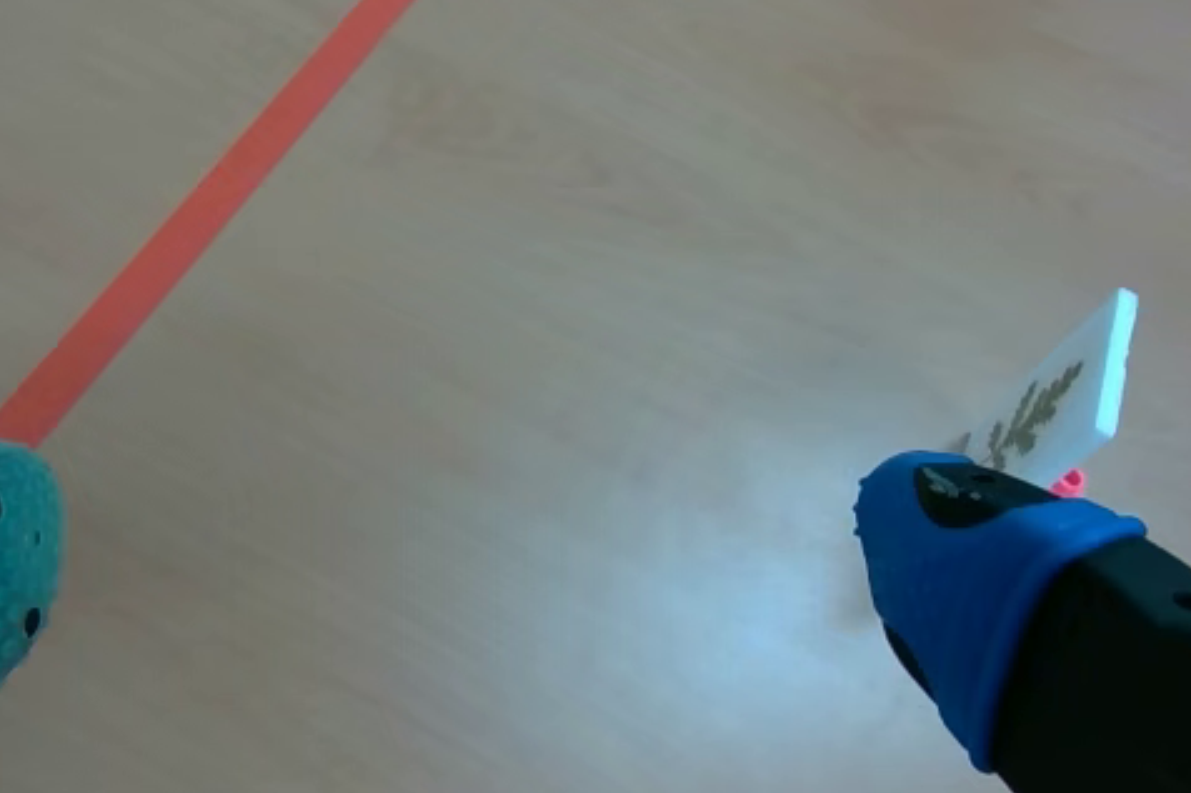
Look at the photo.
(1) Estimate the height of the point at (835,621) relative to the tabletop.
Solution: Its height is 0.0 cm.
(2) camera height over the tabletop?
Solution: It's 31.4 cm up.
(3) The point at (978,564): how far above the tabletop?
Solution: Its height is 23.1 cm.
